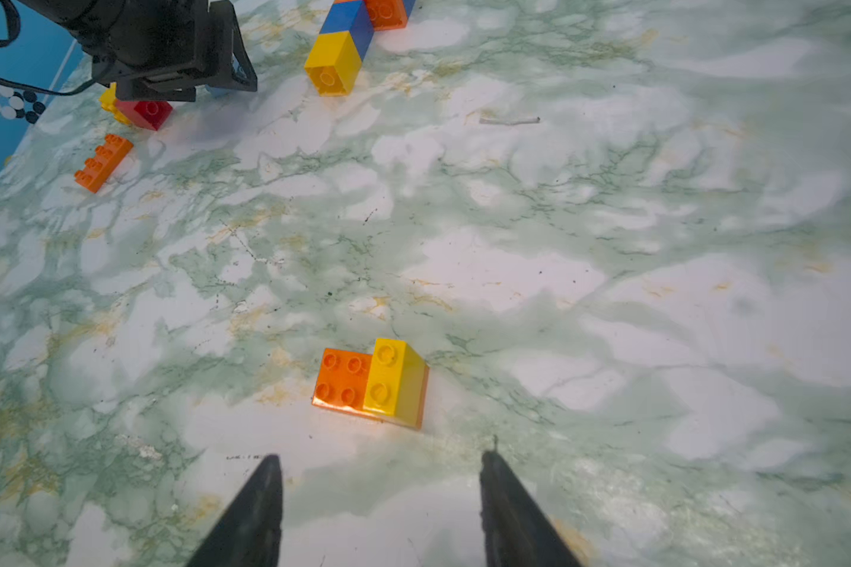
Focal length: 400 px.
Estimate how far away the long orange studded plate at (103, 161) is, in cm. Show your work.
Real size ≈ 6.3 cm
Edge pixels: (83, 186), (123, 137)
Apparent size = sqrt((123 - 83)^2 + (186 - 137)^2) = 63 px
Depth = focal length * real size / apparent size = 400 * 6.3 / 63 = 40.0 cm
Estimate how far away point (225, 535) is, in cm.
6.9
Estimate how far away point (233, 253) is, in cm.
31.4
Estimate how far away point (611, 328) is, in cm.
20.5
